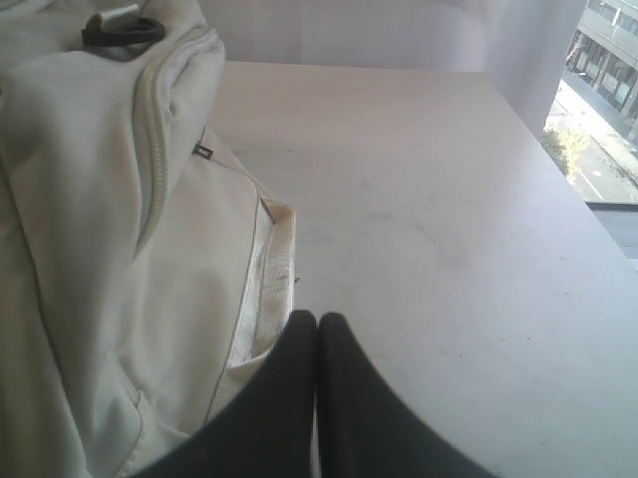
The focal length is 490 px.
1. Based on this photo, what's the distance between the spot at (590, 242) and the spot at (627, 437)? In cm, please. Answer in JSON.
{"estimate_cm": 17.5}
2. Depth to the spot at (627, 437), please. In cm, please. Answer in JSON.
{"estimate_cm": 26.3}
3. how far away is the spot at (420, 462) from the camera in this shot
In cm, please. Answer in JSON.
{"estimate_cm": 6.2}
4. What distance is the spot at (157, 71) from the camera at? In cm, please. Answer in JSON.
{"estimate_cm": 19.4}
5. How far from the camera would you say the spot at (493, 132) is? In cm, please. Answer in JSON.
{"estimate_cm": 54.9}
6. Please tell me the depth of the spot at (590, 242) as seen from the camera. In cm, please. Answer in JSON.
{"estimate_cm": 39.7}
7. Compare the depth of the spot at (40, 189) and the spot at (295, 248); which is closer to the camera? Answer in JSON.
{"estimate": "spot at (40, 189)"}
